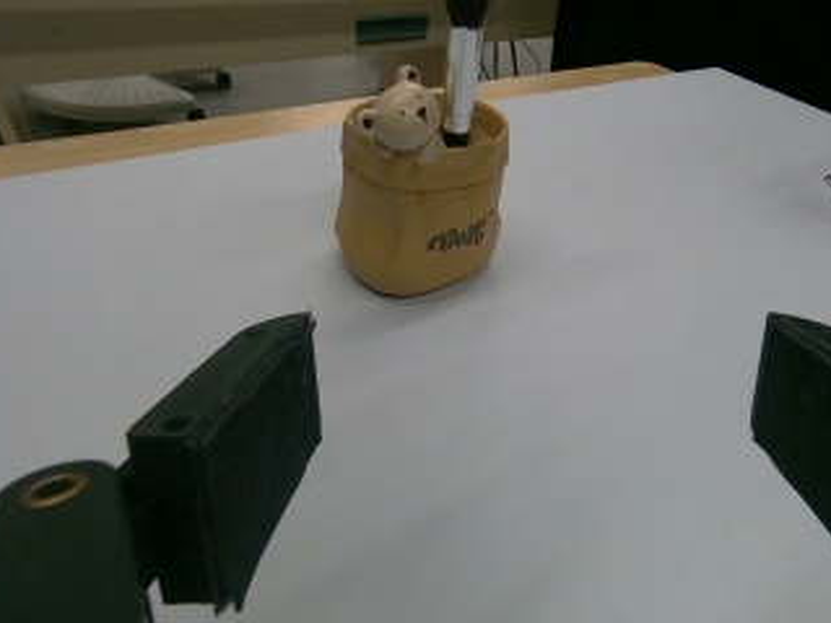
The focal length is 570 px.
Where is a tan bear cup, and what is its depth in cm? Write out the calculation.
Location: (419, 214)
Edges: (344, 177), (499, 188)
Size in the image = sqrt((499 - 344)^2 + (188 - 177)^2) = 155 px
True size: about 7.4 cm
Depth = focal length * true size / size in the image = 570 * 7.4 / 155 = 27.2 cm
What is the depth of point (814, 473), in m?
0.09
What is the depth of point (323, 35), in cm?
142.3
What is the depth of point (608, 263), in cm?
32.8
